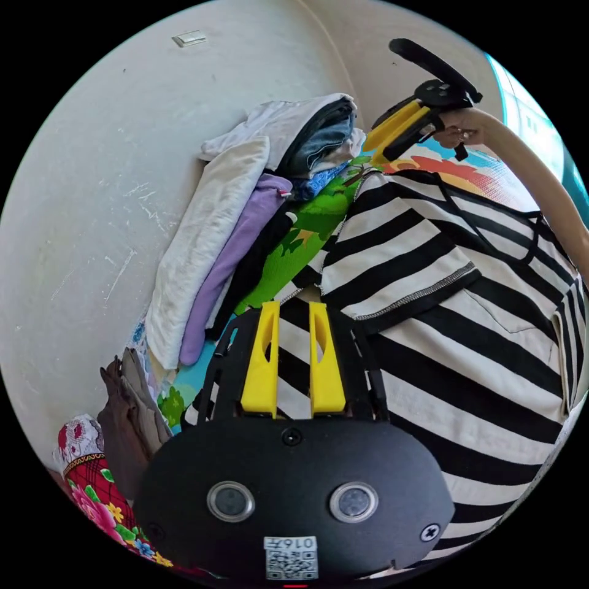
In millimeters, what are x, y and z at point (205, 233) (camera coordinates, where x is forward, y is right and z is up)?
(327, -198, 147)

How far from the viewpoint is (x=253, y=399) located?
2.47 inches

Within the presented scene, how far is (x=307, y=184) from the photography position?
38.7cm

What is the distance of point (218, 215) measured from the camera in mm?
326

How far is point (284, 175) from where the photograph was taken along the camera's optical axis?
0.38 metres

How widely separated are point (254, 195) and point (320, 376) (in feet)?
1.32

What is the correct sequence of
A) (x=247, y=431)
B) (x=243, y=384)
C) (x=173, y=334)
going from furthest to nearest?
1. (x=173, y=334)
2. (x=243, y=384)
3. (x=247, y=431)

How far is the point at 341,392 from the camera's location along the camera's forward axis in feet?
0.21

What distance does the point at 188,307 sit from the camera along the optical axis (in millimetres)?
323

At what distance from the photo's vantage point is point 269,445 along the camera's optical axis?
0.04 meters

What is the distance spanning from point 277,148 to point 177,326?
468mm

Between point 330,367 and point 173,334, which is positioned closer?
point 330,367

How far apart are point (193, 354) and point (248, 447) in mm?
383

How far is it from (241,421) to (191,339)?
36.1cm

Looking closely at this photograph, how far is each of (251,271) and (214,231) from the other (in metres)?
0.12

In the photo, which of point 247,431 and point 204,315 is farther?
point 204,315

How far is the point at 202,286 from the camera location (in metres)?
0.33

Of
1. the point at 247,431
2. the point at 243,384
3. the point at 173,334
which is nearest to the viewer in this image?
the point at 247,431

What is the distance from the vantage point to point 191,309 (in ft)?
1.09

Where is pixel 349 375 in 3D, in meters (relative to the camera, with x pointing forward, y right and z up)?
(0.072, 0.024, -0.033)

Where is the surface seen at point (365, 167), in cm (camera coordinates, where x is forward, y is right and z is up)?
(41.1, 21.4, 41.4)

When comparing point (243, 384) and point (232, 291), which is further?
point (232, 291)

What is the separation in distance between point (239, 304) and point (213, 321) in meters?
0.07
